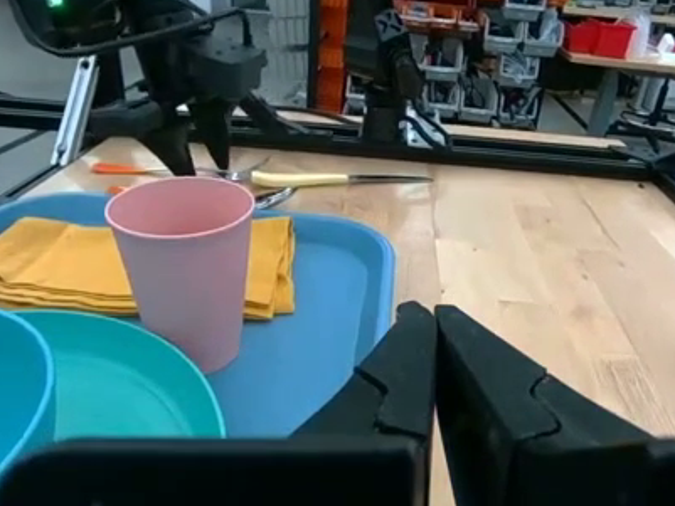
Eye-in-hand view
If you stood in front of the camera looking at it, would the cup be on your left? No
Which way should the gripper drift, left or right, to steer clear of the cup? Right
